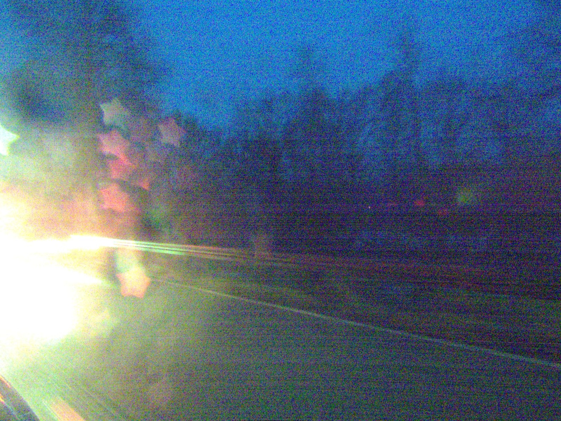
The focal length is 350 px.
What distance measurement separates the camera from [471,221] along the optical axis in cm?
2662

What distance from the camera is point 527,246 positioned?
75.8 ft

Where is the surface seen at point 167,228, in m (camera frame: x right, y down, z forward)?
(-25.43, 3.91, 78.04)

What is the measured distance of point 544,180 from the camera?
25.3 m

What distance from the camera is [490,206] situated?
2303 centimetres

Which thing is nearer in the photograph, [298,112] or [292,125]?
[292,125]

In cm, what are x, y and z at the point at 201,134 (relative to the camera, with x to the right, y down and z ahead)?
(-56, -53, 249)

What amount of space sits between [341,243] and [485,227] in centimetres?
1687

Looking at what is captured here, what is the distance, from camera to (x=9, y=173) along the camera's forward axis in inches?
1397

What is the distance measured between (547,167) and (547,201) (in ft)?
7.51

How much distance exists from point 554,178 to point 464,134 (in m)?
10.0

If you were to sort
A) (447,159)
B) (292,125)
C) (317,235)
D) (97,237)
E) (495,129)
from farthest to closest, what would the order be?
(447,159)
(317,235)
(495,129)
(97,237)
(292,125)

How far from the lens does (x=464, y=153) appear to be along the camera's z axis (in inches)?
1230

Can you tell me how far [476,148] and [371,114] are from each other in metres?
31.5

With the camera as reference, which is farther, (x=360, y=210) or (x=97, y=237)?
(x=360, y=210)

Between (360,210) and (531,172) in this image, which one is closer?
(531,172)

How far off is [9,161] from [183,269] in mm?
26961

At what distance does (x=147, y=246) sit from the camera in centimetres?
1052

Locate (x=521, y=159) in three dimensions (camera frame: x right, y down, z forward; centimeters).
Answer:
(1530, -315, 2239)

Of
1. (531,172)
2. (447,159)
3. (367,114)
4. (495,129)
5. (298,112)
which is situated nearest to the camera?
(367,114)

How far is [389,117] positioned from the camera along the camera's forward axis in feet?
3.60

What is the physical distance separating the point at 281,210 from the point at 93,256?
54.2 metres

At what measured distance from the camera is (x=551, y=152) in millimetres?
24771
